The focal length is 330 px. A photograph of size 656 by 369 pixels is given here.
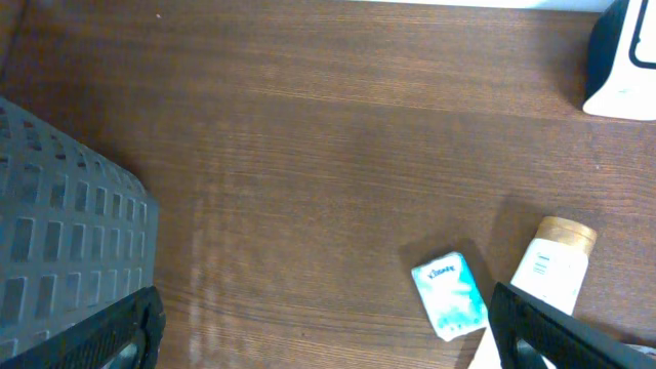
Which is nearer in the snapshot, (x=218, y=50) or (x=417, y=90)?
(x=417, y=90)

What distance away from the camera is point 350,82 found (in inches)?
16.61

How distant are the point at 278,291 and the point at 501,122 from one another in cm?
32.8

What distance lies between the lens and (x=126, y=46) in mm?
461

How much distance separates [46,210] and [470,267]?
384 mm

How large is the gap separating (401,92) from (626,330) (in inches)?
13.76

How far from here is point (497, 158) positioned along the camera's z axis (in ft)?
1.27

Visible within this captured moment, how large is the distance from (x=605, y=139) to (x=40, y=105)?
72.1cm

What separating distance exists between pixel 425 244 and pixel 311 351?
0.17m

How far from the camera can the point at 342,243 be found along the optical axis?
0.38 meters

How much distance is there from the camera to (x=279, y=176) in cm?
40.3

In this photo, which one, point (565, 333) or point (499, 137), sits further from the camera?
point (499, 137)

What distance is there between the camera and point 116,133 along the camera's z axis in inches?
17.06

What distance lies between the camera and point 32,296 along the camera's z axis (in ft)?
0.70

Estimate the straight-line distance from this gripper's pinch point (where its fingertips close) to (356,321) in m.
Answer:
0.29

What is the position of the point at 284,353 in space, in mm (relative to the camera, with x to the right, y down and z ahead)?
(-49, 182, 360)

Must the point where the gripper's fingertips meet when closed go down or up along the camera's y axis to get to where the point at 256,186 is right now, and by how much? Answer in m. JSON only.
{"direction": "up", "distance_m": 0.033}

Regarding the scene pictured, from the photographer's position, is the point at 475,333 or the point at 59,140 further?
the point at 475,333

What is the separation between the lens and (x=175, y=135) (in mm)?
426

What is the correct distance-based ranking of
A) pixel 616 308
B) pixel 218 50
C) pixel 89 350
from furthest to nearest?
pixel 218 50 > pixel 616 308 > pixel 89 350

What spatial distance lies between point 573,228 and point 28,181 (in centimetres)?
44.9

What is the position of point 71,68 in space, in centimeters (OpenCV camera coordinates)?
(-36.2, -16.5, 46.1)

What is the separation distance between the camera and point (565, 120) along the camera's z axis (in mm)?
390

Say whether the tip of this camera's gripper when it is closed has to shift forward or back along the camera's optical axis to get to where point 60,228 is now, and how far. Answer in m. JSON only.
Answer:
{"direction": "forward", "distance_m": 0.145}

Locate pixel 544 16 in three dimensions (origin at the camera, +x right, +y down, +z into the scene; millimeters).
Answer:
(274, -215, 419)

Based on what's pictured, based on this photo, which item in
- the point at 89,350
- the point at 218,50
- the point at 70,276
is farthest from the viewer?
the point at 218,50

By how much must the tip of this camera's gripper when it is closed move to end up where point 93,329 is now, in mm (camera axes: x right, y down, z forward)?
(-48, -4, -27)
